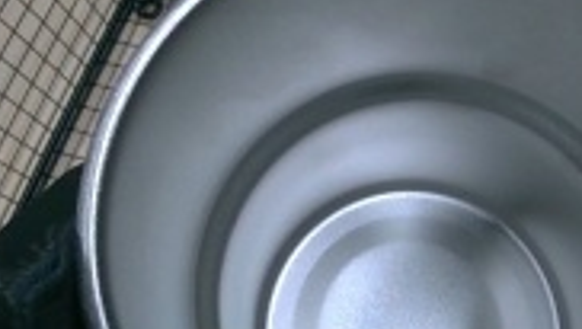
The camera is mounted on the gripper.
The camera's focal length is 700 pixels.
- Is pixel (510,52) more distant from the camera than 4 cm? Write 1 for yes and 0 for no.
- 1
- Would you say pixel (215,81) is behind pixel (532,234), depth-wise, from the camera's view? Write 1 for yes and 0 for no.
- 0
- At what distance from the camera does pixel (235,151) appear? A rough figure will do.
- 9 cm
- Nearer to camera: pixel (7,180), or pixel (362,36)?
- pixel (362,36)
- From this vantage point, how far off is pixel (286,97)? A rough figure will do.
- 9 cm
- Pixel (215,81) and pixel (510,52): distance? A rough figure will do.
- 4 cm
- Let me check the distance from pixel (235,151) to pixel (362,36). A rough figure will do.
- 2 cm
